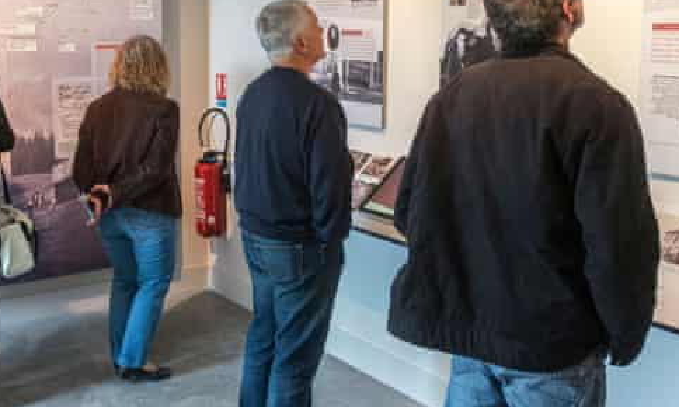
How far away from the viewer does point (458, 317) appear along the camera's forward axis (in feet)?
6.38

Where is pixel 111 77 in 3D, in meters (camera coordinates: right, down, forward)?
(-0.95, -0.52, 3.52)

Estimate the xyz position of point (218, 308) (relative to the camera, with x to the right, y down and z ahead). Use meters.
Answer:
(-0.69, 0.59, 4.89)

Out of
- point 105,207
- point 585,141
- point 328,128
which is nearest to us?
point 585,141

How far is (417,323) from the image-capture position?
198cm

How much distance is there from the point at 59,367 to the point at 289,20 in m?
2.21

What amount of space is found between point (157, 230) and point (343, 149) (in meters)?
1.28

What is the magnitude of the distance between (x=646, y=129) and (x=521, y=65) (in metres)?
1.17

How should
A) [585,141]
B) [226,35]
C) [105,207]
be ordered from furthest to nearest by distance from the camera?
[226,35]
[105,207]
[585,141]

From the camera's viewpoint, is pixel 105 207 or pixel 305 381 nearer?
pixel 305 381

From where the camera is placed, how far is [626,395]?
9.82ft

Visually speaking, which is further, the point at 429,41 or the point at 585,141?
the point at 429,41

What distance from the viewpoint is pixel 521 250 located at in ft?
6.03

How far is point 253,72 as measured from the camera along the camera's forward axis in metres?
4.64

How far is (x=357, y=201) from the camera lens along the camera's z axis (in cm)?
359

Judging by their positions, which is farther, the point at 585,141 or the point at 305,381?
the point at 305,381

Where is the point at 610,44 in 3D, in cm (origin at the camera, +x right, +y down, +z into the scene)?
(88, -52, 290)

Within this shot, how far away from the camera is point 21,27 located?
170 inches

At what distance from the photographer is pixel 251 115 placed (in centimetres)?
268

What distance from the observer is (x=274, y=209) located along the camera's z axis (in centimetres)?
265

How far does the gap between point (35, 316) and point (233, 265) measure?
1.15 metres

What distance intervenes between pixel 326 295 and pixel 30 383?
5.68 feet

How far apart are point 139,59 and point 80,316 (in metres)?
1.78
